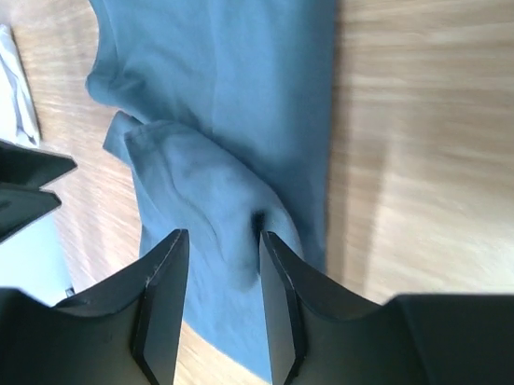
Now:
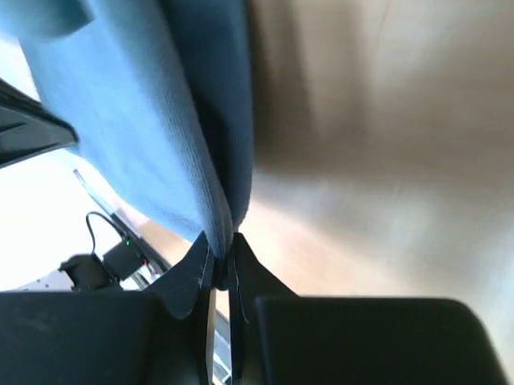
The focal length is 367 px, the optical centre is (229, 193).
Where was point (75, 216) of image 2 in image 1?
hidden
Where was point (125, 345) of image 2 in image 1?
on the gripper
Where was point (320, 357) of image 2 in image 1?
on the gripper
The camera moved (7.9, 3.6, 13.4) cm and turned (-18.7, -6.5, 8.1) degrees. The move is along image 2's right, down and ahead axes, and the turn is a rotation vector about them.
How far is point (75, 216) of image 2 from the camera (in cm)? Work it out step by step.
Match in image 1: hidden, so can't triangulate
Estimated depth ≈ 91.7 cm
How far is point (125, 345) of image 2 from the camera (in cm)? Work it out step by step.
Match in image 1: it moves with the camera, so can't triangulate
Estimated depth ≈ 3.1 cm
